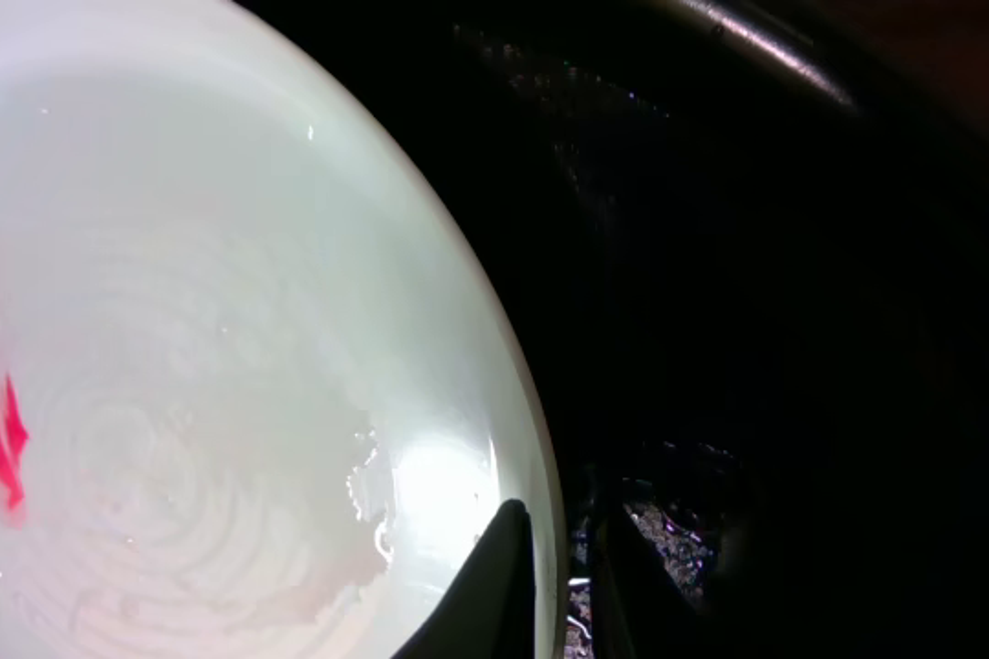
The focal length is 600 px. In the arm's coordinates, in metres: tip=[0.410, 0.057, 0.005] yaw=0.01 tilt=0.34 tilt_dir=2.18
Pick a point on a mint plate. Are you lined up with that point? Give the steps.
Mint plate: at (204, 367)
Going straight down, the gripper lands at: (556, 512)
Gap right in the picture ≈ -0.074 m
Gap up in the picture ≈ 0.022 m
Picture right, in the arm's axes = (cos(yaw), sin(yaw)) = (cos(0.01), sin(0.01)) = (1.000, 0.010)
Picture up, in the arm's axes = (-sin(yaw), cos(yaw)) = (-0.010, 1.000)
Move = gap right × picture right + gap up × picture up = -0.074 × (1.000, 0.010) + 0.022 × (-0.010, 1.000) = (-0.074, 0.021) m
Target = tip + move = (0.410, 0.057) + (-0.074, 0.021) = (0.336, 0.078) m
Distance to move = √((-0.074)² + 0.021²) = 0.077 m
Lined up (within 0.02 m)? 0.077 ≥ 0.02, so no
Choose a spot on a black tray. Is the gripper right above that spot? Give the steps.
Black tray: at (825, 421)
Going straight down, the gripper lands at: (556, 512)
Gap right in the picture ≈ 0.043 m
Gap up in the picture ≈ 0.020 m
Picture right, in the arm's axes = (cos(yaw), sin(yaw)) = (cos(0.01), sin(0.01)) = (1.000, 0.010)
Picture up, in the arm's axes = (-sin(yaw), cos(yaw)) = (-0.010, 1.000)
Move = gap right × picture right + gap up × picture up = 0.043 × (1.000, 0.010) + 0.020 × (-0.010, 1.000) = (0.043, 0.020) m
Target = tip + move = (0.410, 0.057) + (0.043, 0.020) = (0.453, 0.077) m
Distance to move = √(0.043² + 0.020²) = 0.047 m
Lined up (within 0.02 m)? 0.047 ≥ 0.02, so no
